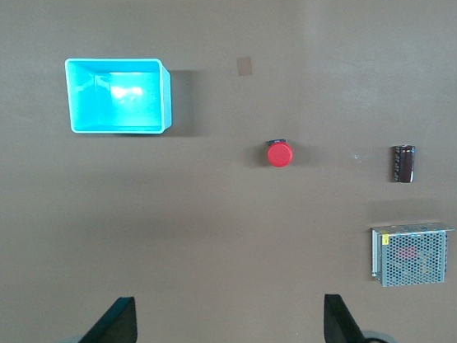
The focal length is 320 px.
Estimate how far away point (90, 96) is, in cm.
52.0
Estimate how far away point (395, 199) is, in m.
0.57
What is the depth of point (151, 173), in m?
0.57
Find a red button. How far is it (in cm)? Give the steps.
Location: (279, 152)
Endpoints: (267, 154), (292, 154)
Size in the image = 292 - 267 = 25 px
Real size ~ 3.9 cm
Distance = focal length * real size / size in the image = 320 * 3.9 / 25 = 49.9 cm
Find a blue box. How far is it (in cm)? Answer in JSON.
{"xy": [116, 96], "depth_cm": 54.1}
